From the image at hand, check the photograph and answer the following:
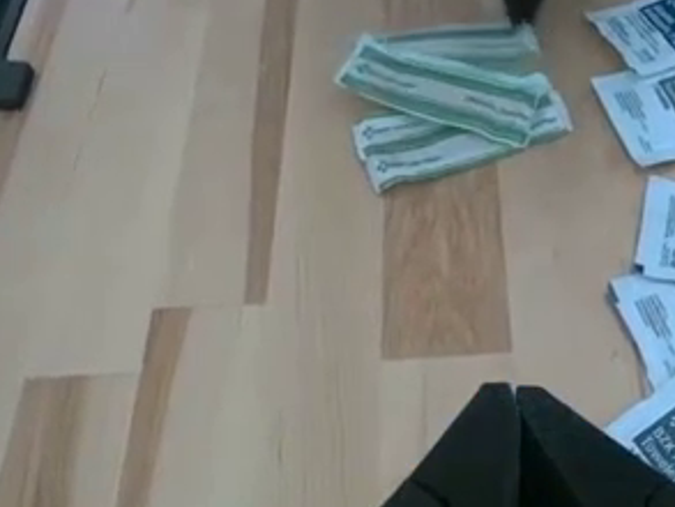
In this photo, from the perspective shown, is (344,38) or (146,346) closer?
(146,346)

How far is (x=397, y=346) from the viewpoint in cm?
26.5

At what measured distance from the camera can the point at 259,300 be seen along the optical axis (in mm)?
287

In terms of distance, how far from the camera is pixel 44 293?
308mm

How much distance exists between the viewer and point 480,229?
0.937ft

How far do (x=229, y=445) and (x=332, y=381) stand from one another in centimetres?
4.1

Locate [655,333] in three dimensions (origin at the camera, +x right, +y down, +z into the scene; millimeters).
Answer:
(110, 27, 246)

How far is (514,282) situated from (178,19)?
221 millimetres

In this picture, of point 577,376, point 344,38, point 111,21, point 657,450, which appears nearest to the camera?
point 657,450

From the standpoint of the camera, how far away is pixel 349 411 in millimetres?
256

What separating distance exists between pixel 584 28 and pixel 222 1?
0.178 m

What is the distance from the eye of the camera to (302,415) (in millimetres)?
258

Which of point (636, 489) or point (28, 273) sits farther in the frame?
point (28, 273)

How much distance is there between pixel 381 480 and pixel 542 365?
67mm

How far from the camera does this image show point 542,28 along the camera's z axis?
33.8 centimetres

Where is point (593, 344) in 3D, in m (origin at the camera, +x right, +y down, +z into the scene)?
(0.089, 0.032, 0.251)

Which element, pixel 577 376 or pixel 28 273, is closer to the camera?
pixel 577 376

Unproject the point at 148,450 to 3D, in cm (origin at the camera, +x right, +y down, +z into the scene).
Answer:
(-6.3, 6.7, 26.3)

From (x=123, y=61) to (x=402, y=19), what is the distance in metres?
0.134

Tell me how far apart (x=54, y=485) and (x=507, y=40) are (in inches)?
10.04

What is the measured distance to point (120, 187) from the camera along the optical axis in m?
0.332

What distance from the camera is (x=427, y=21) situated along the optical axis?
354 mm

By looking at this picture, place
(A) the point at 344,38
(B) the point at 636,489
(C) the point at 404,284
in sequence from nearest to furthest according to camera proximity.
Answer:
(B) the point at 636,489 < (C) the point at 404,284 < (A) the point at 344,38
